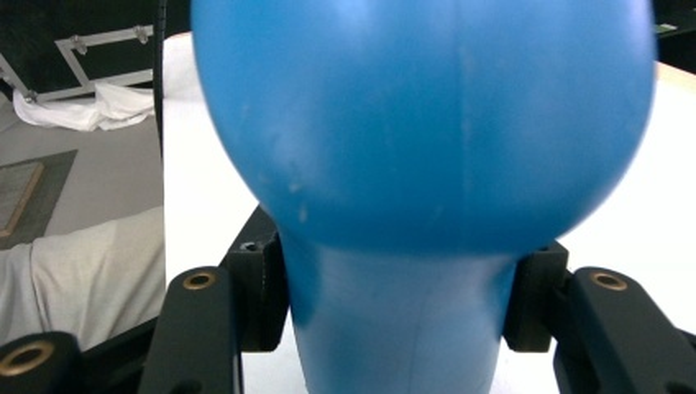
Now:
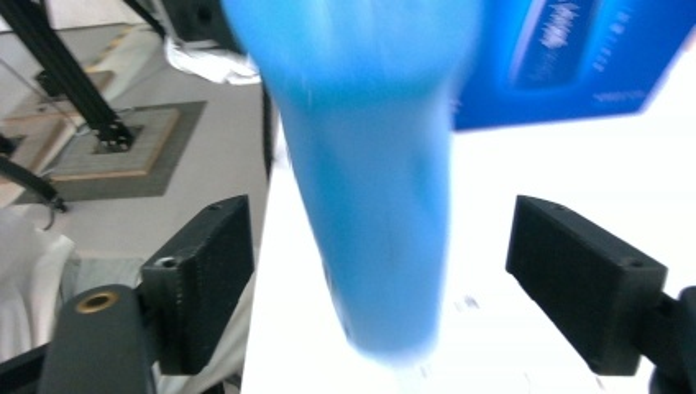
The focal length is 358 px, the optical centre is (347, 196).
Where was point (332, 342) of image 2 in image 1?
[240, 185]
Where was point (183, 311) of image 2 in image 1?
on the gripper
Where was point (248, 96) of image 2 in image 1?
[127, 137]
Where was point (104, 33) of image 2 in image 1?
out of view
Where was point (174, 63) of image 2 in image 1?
[29, 118]
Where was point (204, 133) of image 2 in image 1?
[80, 180]
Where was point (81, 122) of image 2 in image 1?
out of view
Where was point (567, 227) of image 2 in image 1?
on the gripper
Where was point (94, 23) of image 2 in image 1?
out of view
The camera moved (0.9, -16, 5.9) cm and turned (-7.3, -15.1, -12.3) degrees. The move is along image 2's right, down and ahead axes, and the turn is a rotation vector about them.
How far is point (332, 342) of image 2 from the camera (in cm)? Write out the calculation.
Match in image 1: (240, 185)
Lens distortion: small
Corrected for the turn = (240, 185) rotated by (7.3, 15.1, 12.3) degrees = (345, 128)
Parallax in y = 128 - 342 = -214 px
Pixels from centre = 128 - 196 = -68 px
Depth = (focal length * move down - pixels from centre * move ahead) / parallax = (358 * (-16) - (-68) * 5.9) / (-214) = (-5728 - (-401.2)) / (-214) = -5326.8 / (-214) = 24.9 cm
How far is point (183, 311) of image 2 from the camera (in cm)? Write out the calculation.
Match in image 1: it moves with the camera, so can't triangulate
Depth: about 6.9 cm
